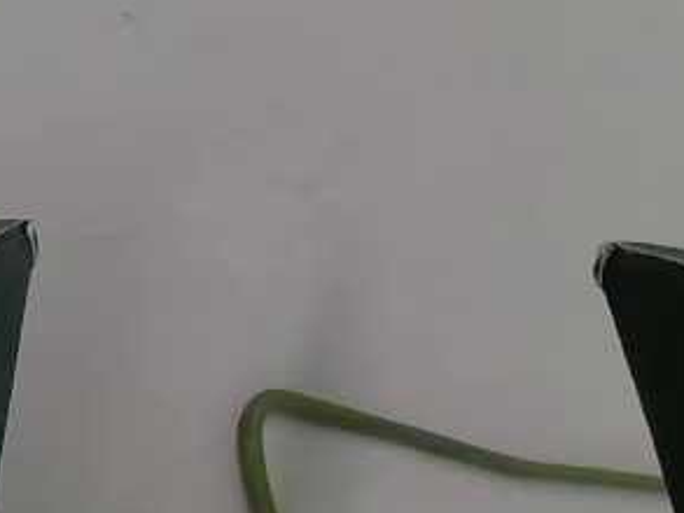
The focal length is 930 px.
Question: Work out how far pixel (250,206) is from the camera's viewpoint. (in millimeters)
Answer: The depth is 182 millimeters.

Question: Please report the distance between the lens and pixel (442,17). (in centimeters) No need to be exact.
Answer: 22 centimeters.

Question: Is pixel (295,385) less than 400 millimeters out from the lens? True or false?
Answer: true

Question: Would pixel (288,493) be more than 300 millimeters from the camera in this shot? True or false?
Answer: false

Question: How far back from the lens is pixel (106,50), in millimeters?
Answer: Around 166 millimeters.

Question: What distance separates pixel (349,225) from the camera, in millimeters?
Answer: It's 197 millimeters away.

